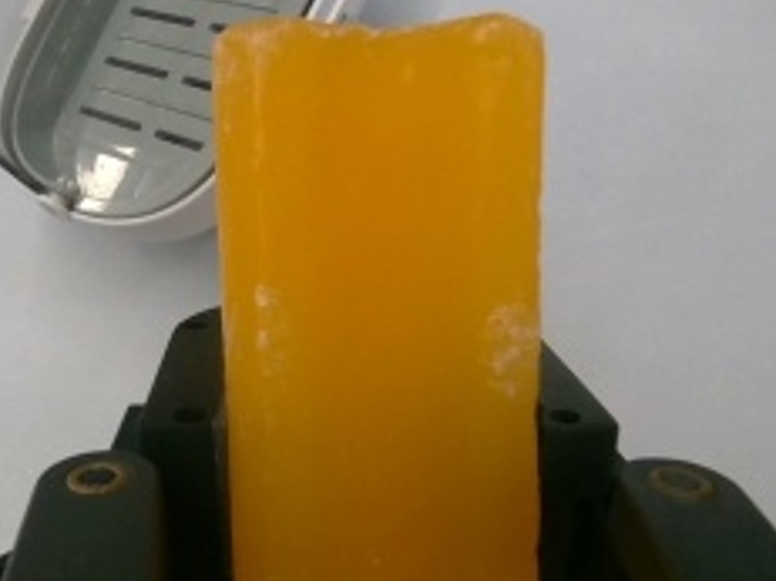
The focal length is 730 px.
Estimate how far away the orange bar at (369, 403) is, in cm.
7.7
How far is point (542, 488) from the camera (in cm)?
8.0
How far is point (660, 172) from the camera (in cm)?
21.1
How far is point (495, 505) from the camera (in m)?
0.076
